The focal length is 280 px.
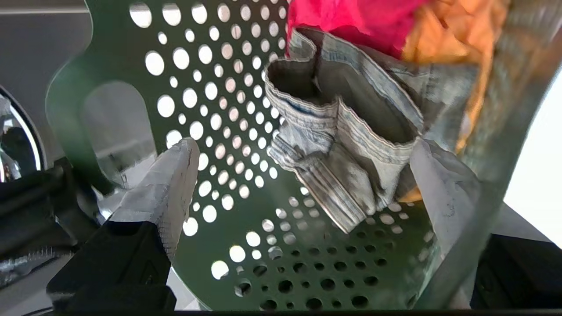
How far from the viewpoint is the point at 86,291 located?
0.057 meters

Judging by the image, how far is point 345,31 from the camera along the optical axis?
0.290 metres

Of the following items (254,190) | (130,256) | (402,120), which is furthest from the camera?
(254,190)

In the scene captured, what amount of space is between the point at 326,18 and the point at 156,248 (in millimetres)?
293

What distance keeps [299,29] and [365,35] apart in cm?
7.7

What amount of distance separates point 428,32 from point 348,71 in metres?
0.082

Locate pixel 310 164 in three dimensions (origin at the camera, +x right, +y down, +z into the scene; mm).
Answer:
(27, 5, 275)

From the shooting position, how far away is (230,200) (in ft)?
1.029

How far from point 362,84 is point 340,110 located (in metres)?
0.044

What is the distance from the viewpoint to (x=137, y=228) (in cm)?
7.6

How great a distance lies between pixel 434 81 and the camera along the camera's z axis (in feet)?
0.802

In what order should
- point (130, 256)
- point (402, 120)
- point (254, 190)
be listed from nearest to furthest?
point (130, 256) → point (402, 120) → point (254, 190)

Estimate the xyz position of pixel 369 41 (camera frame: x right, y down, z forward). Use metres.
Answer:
(0.088, -0.118, 0.282)

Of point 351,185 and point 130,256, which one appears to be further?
point 351,185

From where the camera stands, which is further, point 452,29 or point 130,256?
point 452,29

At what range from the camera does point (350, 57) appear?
0.906 feet

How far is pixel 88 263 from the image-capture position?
2.53 inches

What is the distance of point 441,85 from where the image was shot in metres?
0.245

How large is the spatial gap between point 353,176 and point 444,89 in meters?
0.110

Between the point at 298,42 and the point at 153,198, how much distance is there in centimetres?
27.9

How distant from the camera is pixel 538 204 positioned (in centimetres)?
34.6

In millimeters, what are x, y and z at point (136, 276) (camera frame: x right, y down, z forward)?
(-36, 28, 68)

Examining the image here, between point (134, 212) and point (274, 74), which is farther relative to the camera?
point (274, 74)
